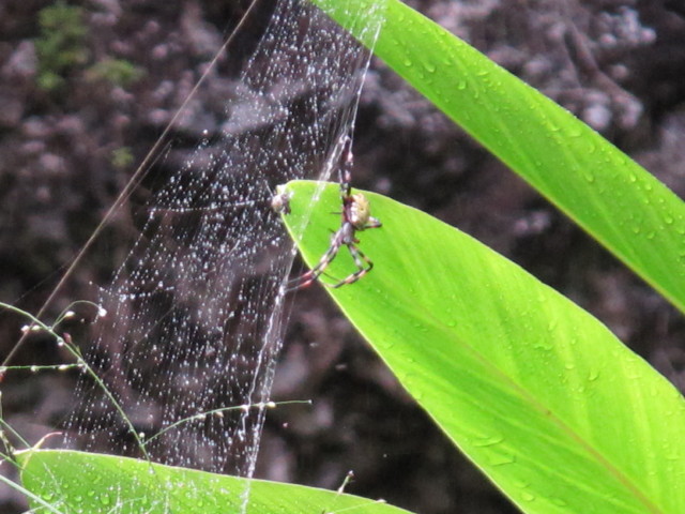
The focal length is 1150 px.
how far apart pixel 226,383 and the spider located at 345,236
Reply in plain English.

Somewhere around 0.176 m.

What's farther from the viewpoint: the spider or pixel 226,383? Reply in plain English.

I think pixel 226,383.

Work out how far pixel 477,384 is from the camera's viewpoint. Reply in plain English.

It's 0.394 m away.

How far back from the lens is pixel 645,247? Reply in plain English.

Approximately 0.424 m.

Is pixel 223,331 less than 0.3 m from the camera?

nope

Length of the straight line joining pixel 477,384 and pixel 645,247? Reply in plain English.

Just about 0.086 m.

